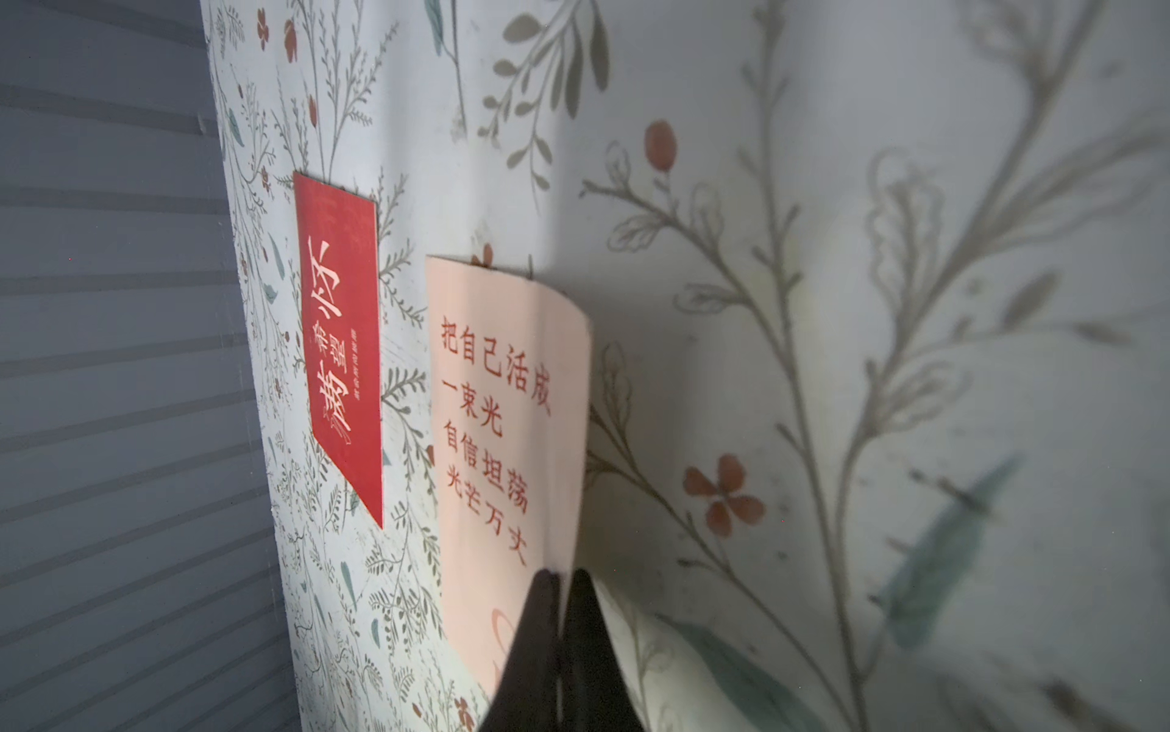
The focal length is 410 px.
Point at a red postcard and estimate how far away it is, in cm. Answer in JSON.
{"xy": [335, 217], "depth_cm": 17.0}
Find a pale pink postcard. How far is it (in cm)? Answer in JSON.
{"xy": [509, 331], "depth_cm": 10.3}
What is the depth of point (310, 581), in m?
0.34
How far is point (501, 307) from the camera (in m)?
0.10
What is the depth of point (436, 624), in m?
0.17
